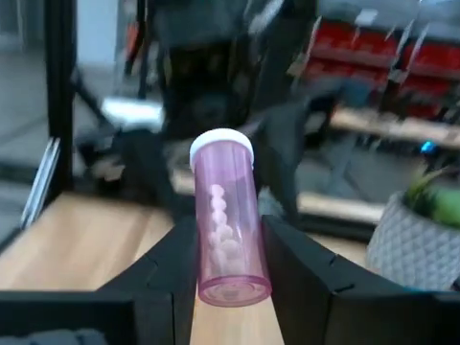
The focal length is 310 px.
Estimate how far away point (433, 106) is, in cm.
340.5
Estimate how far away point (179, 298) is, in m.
0.066
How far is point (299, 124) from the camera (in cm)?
20.8
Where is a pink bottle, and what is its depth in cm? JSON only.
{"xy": [224, 216], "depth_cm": 10.0}
